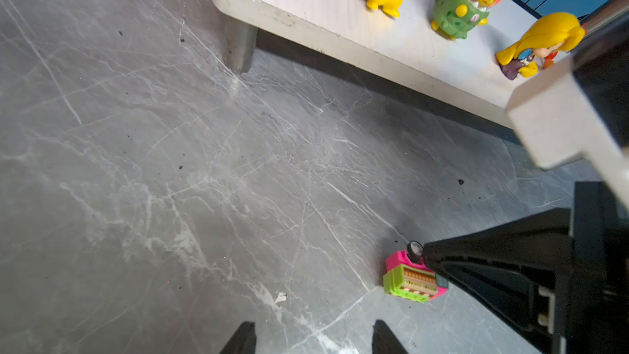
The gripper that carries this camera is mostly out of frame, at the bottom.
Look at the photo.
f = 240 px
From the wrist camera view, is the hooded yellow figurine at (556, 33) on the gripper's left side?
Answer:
nope
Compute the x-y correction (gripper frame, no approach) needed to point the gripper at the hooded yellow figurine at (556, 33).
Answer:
0.215m to the right / 0.115m up
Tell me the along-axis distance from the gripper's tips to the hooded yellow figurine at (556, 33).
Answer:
0.182m
